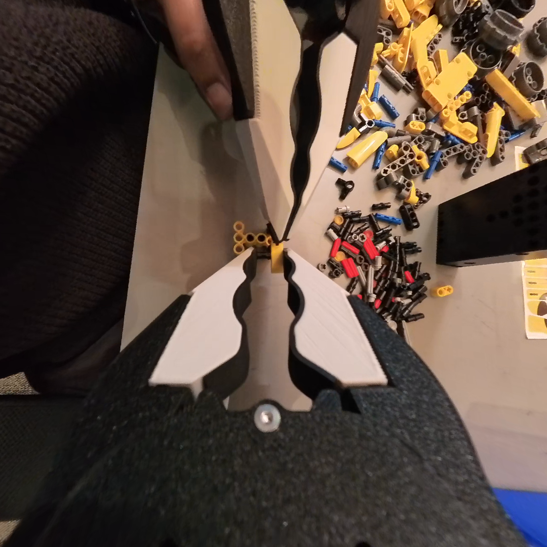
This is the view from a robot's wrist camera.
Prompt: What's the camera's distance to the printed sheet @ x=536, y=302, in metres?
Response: 0.222

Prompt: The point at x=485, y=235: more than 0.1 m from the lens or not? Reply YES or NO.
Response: YES

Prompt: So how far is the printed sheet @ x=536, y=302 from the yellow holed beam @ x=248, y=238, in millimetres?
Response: 282

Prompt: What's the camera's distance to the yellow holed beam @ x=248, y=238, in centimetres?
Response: 17.2

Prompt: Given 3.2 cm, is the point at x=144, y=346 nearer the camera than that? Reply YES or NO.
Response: NO

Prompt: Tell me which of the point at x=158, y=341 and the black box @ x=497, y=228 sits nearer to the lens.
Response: point at x=158, y=341

